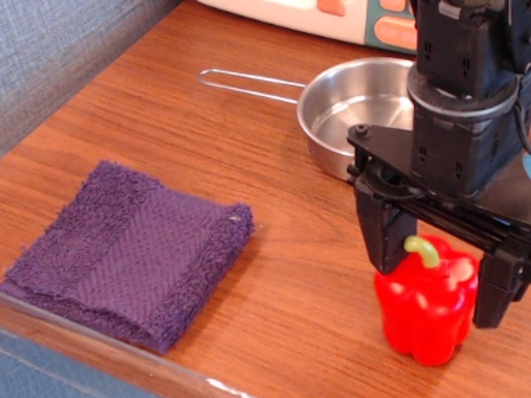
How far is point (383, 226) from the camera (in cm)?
36.4
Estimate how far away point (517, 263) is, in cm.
32.0
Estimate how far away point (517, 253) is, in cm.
32.2
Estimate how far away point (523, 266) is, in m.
0.326
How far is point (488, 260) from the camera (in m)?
0.328
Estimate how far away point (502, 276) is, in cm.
32.8
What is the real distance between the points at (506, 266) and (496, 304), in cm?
2.4
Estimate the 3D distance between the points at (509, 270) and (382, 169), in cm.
7.0
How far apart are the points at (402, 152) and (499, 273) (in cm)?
6.3
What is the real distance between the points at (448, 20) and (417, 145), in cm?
5.8
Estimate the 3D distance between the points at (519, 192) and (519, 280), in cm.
3.4
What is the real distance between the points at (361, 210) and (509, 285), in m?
0.073
